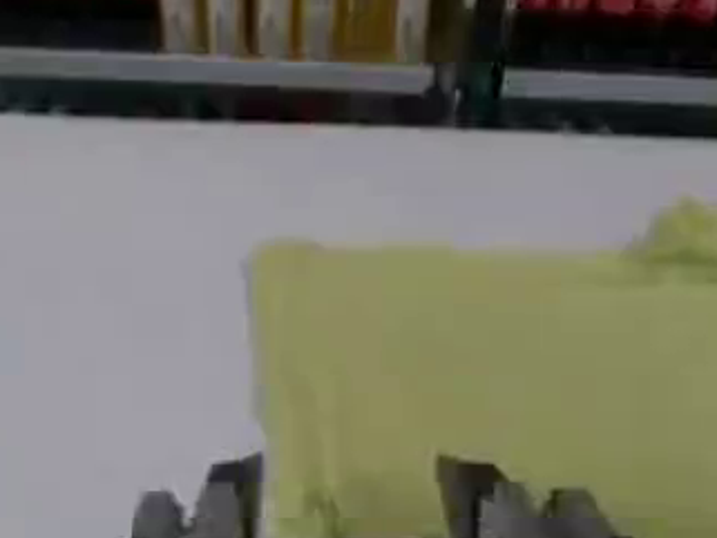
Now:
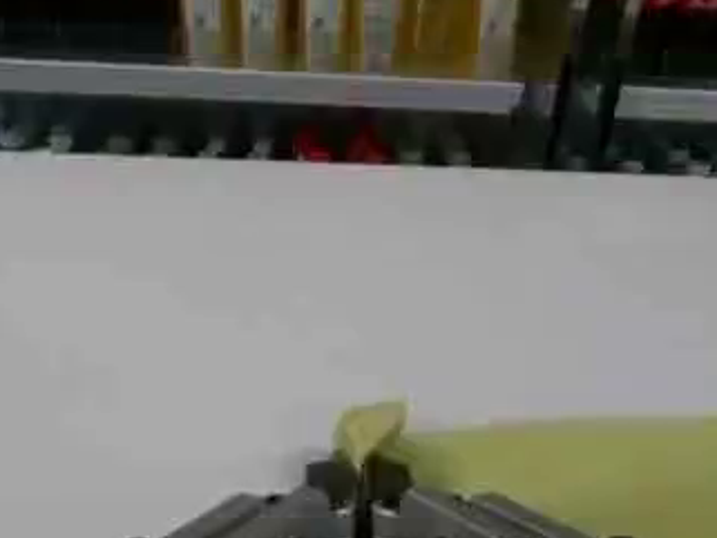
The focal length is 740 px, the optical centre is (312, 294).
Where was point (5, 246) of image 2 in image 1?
[80, 170]
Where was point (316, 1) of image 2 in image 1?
[268, 3]
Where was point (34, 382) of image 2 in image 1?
[117, 229]
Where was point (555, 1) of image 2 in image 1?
[453, 4]
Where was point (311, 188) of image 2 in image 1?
[262, 139]
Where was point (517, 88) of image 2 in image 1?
[428, 73]
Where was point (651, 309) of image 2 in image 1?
[454, 200]
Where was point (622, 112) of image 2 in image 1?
[507, 92]
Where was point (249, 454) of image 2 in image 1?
[230, 255]
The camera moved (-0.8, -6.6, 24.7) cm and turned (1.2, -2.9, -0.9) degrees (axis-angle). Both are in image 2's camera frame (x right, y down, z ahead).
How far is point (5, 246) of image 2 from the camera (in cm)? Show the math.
In image 1: (80, 170)
Lens distortion: small
With the camera's turn undone = (80, 170) rotated by (-1.2, 2.9, 0.9) degrees = (123, 184)
Shift in x = 123 - 5 = 118 px
Pixels from centre = 123 - 312 = -189 px
Depth = (focal length × move right - pixels from centre × move ahead) / shift = (740 × (-0.8) - (-189) × 24.7) / 118 = (-592 - (-4668.3)) / 118 = 4076.3 / 118 = 34.5 cm
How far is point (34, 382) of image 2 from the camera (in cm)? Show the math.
In image 1: (117, 229)
Lens distortion: small
With the camera's turn undone = (117, 229) rotated by (-1.2, 2.9, 0.9) degrees = (158, 243)
Shift in y = 243 - 382 = -139 px
Pixels from centre = 243 - 294 = -51 px
Depth = (focal length × move down - pixels from centre × move ahead) / shift = (740 × (-6.6) - (-51) × 24.7) / (-139) = (-4884 - (-1259.7)) / (-139) = -3624.3 / (-139) = 26.1 cm
